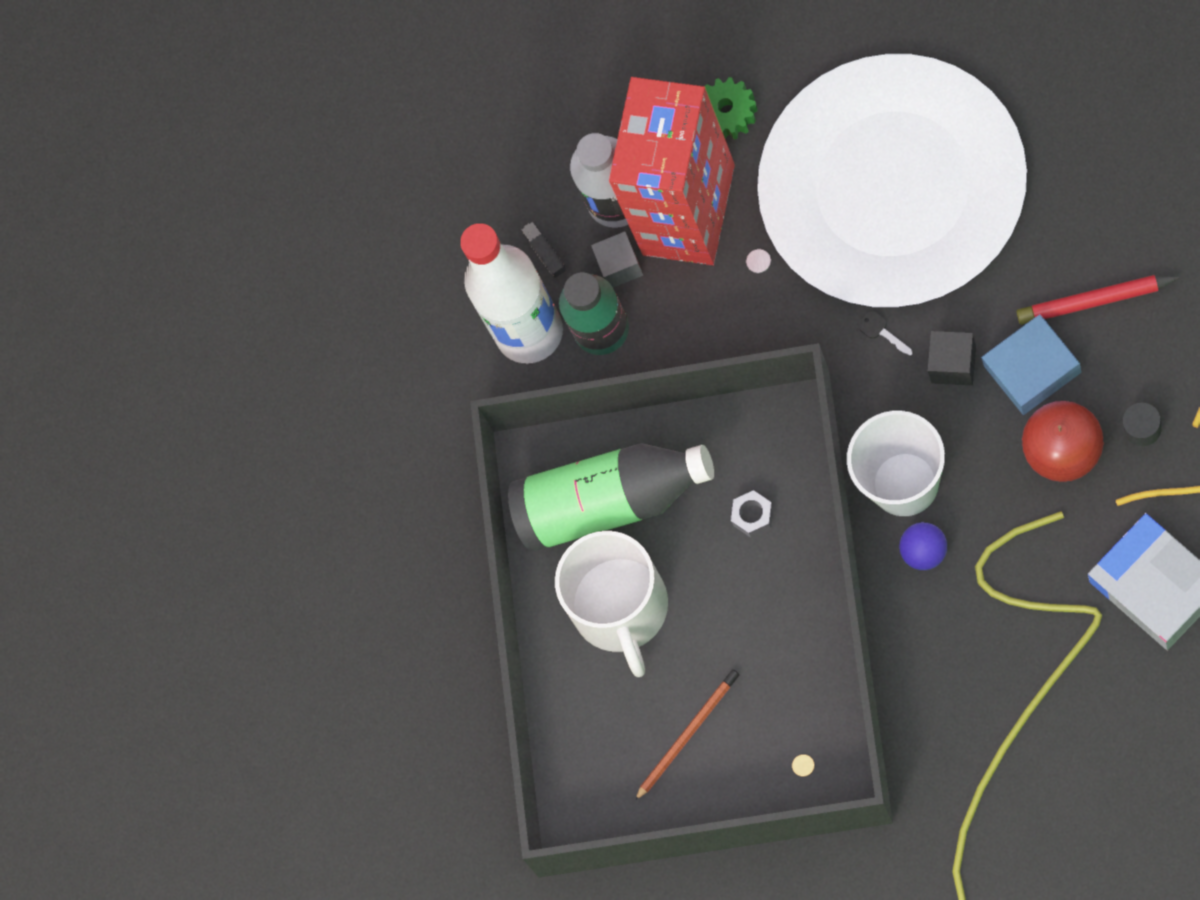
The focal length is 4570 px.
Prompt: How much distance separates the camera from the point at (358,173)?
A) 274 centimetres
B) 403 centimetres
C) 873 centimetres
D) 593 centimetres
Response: B

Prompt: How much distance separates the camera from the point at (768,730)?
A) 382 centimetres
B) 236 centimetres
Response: A

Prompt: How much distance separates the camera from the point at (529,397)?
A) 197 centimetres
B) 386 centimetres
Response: B

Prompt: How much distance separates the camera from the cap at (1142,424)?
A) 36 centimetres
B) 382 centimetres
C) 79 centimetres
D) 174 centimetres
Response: B

